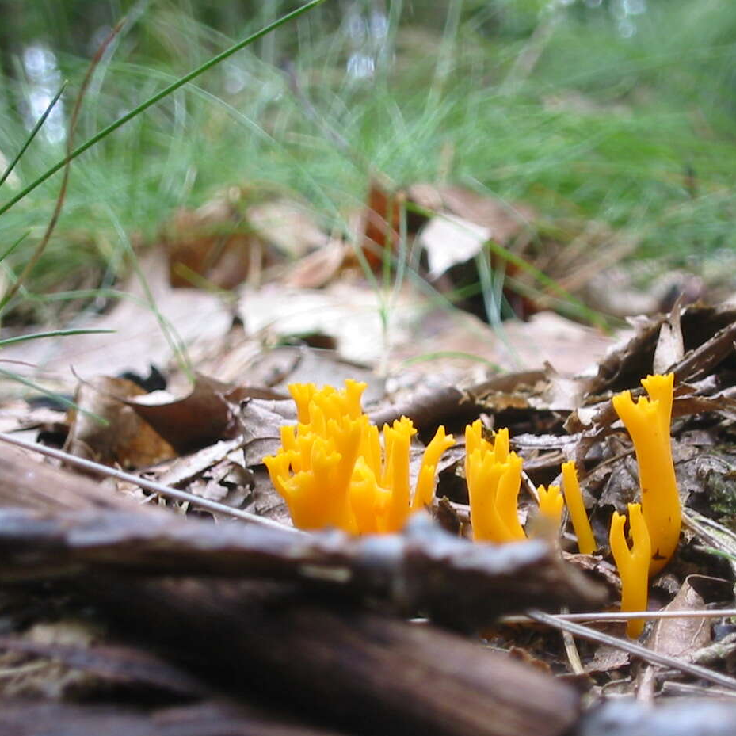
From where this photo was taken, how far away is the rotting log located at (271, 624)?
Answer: The depth is 6.0 inches.
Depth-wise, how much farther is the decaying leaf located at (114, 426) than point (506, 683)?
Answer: by 5.8 inches
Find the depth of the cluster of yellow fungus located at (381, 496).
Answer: It's 8.2 inches away.
